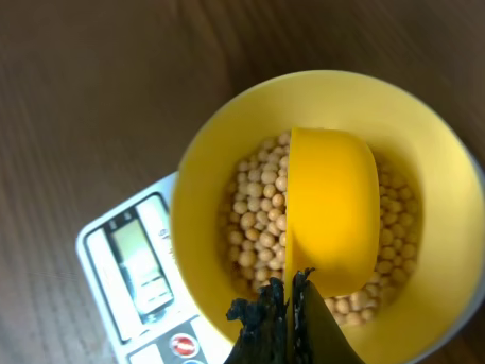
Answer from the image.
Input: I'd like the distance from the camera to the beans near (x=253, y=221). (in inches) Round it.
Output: about 6 inches
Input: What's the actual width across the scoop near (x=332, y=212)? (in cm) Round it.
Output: about 3 centimetres
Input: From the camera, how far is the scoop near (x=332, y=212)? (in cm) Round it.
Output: about 11 centimetres
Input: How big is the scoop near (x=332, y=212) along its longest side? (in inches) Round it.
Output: about 2 inches
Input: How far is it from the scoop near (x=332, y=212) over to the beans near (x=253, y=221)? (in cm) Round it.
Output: about 6 centimetres
